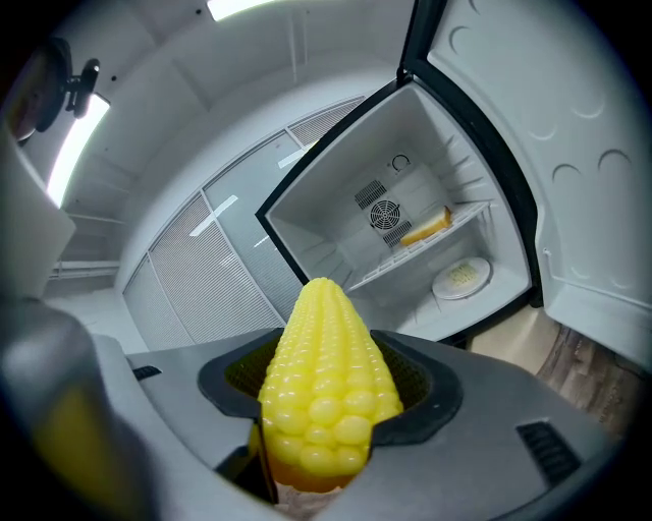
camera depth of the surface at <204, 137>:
130 cm.
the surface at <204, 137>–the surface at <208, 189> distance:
79 cm.
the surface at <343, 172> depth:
33 cm.
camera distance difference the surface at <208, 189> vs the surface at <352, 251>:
85 cm.
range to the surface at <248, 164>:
133 cm.
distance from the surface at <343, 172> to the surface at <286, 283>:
114 cm.
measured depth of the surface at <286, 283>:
131 cm.
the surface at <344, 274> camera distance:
42 cm.
